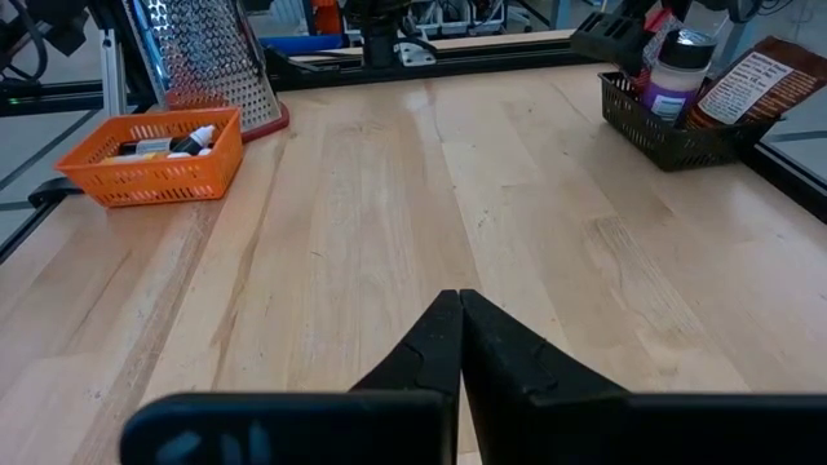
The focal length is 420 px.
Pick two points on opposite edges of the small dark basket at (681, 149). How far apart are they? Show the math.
Real size ≈ 15.1 cm
Opposite edges: (602, 109), (741, 152)
Size in the image = √((741 - 602)² + (152 - 109)²) = 145 px
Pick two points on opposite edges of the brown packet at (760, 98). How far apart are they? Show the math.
Real size ≈ 6.4 cm
Opposite edges: (735, 62), (775, 119)
Size in the image = √((775 - 735)² + (119 - 62)²) = 70 px
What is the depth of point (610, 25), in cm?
38.3
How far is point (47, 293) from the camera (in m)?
0.340
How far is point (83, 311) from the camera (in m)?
0.323
